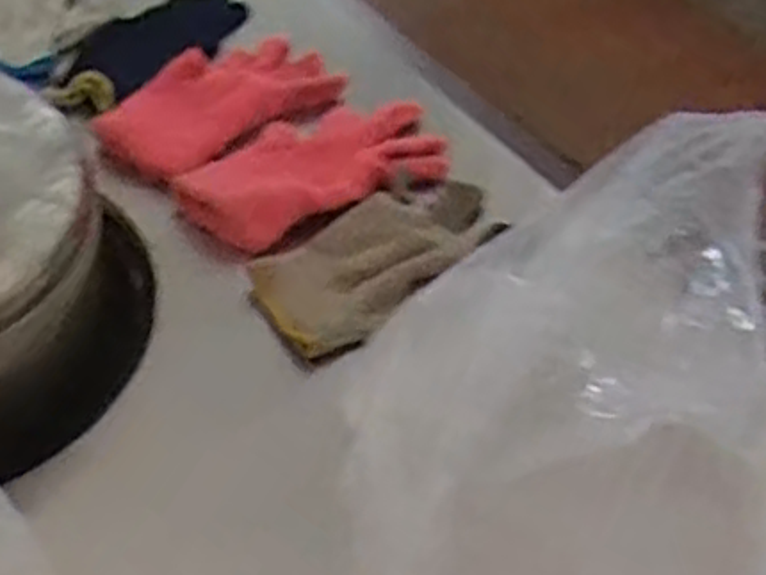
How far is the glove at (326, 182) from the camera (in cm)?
69.4
